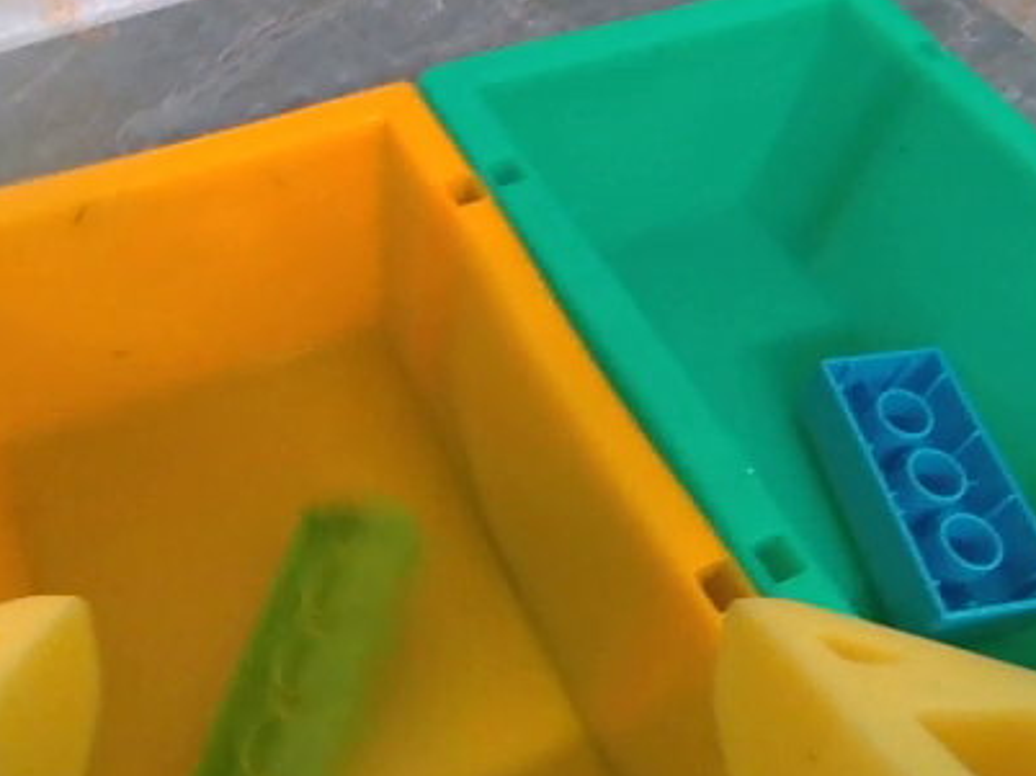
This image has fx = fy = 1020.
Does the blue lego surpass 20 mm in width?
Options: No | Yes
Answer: Yes
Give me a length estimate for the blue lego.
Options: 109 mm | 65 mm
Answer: 65 mm
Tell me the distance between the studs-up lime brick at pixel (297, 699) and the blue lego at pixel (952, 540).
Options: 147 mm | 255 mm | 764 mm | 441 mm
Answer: 147 mm
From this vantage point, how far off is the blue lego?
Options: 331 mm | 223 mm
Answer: 223 mm
